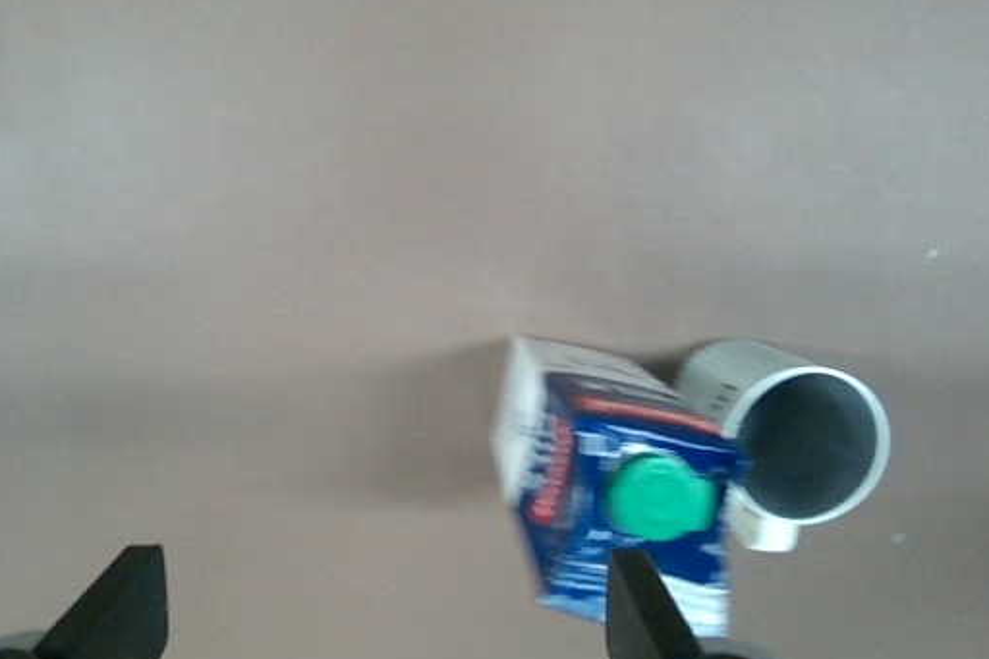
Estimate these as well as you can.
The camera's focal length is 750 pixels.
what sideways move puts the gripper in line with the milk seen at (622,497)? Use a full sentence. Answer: The horizontal offset in the image from the tool tip to the milk seen at (622,497) is 7.8 cm to the right.
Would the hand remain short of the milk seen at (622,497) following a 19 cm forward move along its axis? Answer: No
